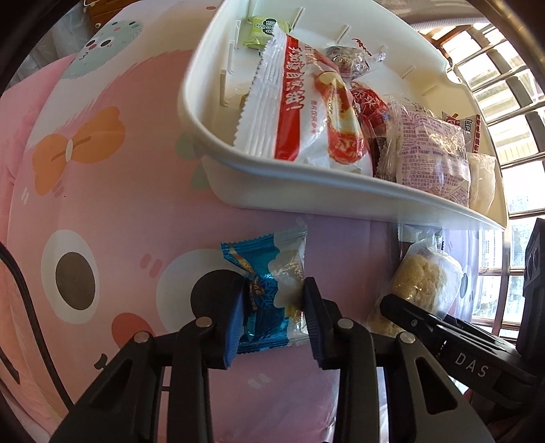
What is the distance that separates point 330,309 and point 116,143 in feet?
0.546

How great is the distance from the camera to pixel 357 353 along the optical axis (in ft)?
0.188

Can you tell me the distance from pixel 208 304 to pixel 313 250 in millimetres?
77

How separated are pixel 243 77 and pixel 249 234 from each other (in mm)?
125

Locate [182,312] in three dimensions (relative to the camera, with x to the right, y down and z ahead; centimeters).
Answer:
(-5.4, 5.1, 11.4)

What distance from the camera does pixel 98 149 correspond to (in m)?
0.103

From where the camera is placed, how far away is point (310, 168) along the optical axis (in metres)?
0.048

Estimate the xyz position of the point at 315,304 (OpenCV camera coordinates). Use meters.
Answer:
(0.020, 0.033, 0.089)

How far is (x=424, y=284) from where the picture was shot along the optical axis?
0.125m

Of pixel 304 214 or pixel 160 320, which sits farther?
pixel 304 214

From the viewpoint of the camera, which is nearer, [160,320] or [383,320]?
[160,320]

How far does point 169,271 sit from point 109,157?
9.0 cm

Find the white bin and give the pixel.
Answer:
(306,204)

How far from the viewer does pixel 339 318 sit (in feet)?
0.262

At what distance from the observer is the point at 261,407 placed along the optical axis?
0.119 meters

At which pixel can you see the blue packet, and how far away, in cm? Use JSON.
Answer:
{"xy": [268, 290], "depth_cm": 10.3}

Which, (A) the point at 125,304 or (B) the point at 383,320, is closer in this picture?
(A) the point at 125,304

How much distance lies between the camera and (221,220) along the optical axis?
126mm

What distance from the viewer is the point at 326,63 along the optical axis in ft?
0.231
